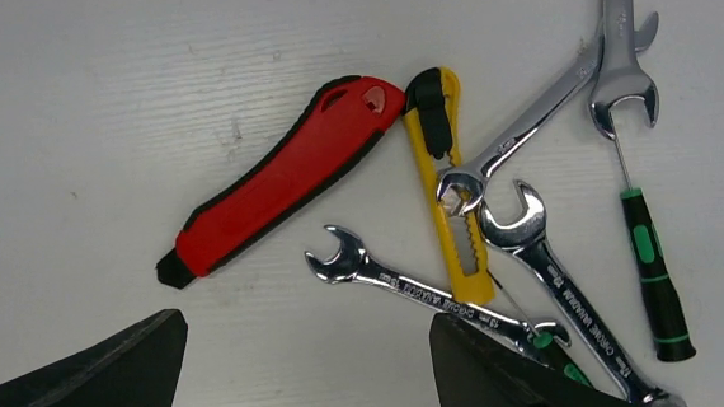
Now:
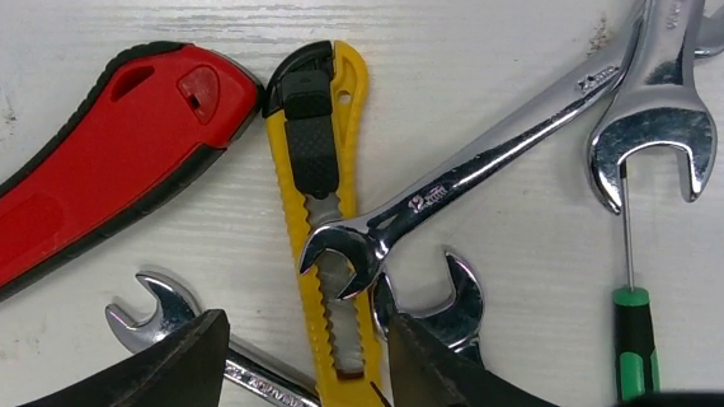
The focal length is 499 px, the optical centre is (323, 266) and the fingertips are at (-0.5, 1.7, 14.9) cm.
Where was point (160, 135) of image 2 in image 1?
[352, 127]
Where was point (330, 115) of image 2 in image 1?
[444, 106]
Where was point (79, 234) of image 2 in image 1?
[300, 196]
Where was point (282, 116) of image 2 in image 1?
[415, 111]
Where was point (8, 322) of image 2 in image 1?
[232, 277]
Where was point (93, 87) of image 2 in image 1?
[307, 106]
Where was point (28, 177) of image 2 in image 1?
[266, 165]
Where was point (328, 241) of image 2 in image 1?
[453, 180]
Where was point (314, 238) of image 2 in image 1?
[444, 180]
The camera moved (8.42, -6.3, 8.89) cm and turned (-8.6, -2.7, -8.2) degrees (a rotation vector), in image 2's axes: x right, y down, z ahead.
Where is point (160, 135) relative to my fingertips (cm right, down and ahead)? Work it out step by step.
Same point in image 1: (352, 127)
Lens distortion: small
Corrected for the turn = (352, 127) rotated by (8.6, 2.7, 8.2) degrees = (404, 49)
Parallax in x = 404 - 160 = 244 px
Pixels from centre = 404 - 323 = 81 px
Depth = (focal length × move right - pixels from centre × move ahead) / parallax = (499 × 8.42 - 81 × 8.89) / 244 = (4201.58 - 720.09) / 244 = 3481.49 / 244 = 14.3 cm
Right of the camera = (x - centre x) × depth / focal length = (160 - 323) × 14.3 / 499 = -4.7 cm
Down from the camera = (y - centre y) × depth / focal length = (135 - 266) × 14.3 / 499 = -3.8 cm
From the fingertips = (right, down, depth) - fingertips = (-4.7, -3.8, 14.3) - (-0.5, 1.7, 14.9) = (-4.2, -5.5, -0.6) cm
Between the fingers? no
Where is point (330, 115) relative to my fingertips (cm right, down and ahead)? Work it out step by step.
Same point in image 1: (444, 106)
Lens distortion: small
Corrected for the turn = (444, 106) rotated by (8.6, 2.7, 8.2) degrees = (506, 38)
Parallax in x = 506 - 330 = 176 px
Pixels from centre = 506 - 323 = 183 px
Depth = (focal length × move right - pixels from centre × move ahead) / parallax = (499 × 8.42 - 183 × 8.89) / 176 = (4201.58 - 1626.87) / 176 = 2574.71 / 176 = 14.6 cm
Right of the camera = (x - centre x) × depth / focal length = (330 - 323) × 14.6 / 499 = 0.2 cm
Down from the camera = (y - centre y) × depth / focal length = (115 - 266) × 14.6 / 499 = -4.4 cm
From the fingertips = (right, down, depth) - fingertips = (0.2, -4.4, 14.6) - (-0.5, 1.7, 14.9) = (0.7, -6.1, -0.3) cm
Between the fingers? no
